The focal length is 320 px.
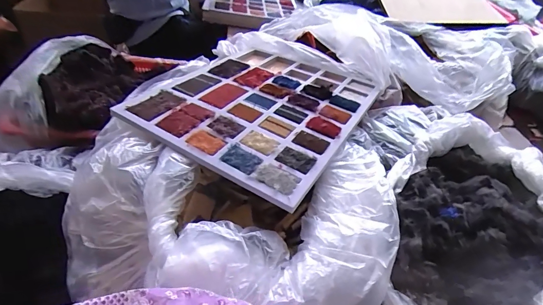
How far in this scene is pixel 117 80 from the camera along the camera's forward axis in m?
0.884

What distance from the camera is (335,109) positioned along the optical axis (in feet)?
2.067

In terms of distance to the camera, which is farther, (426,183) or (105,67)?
(105,67)

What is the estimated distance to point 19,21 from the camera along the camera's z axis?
1.966m

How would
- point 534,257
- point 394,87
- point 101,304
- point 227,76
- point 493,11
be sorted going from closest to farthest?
point 101,304 → point 534,257 → point 227,76 → point 394,87 → point 493,11

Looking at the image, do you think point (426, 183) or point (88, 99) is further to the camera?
point (88, 99)

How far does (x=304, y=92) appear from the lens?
0.660 metres

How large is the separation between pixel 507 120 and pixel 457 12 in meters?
0.660

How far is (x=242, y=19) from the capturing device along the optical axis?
51.52 inches

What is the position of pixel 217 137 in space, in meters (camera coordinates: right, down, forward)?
(-0.087, -0.025, 0.523)

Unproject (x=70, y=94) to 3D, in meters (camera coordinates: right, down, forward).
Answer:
(-0.464, -0.135, 0.747)

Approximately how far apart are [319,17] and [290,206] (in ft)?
2.735

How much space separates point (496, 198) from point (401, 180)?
14.7 cm

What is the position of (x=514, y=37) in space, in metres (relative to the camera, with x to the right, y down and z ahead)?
(0.785, -0.373, 1.046)

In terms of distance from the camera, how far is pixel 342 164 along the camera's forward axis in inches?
20.53

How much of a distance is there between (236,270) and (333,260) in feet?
0.382

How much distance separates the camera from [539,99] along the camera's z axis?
95.5 centimetres

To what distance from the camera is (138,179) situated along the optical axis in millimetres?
449

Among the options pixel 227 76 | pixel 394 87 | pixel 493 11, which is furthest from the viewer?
pixel 493 11

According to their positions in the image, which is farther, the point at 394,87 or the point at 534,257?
the point at 394,87

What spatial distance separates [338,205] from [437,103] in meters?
0.491

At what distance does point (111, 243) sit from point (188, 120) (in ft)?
0.739

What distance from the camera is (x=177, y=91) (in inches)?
24.72
